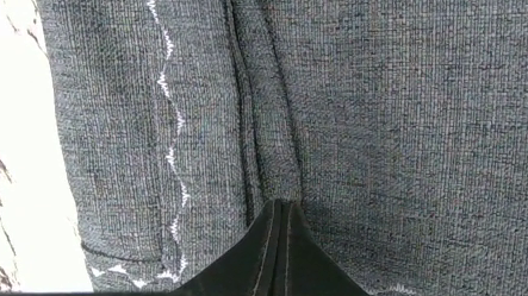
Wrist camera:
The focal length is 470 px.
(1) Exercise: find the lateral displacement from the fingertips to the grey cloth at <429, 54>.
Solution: Right: 38 millimeters
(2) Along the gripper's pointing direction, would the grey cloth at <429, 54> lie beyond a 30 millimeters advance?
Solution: No
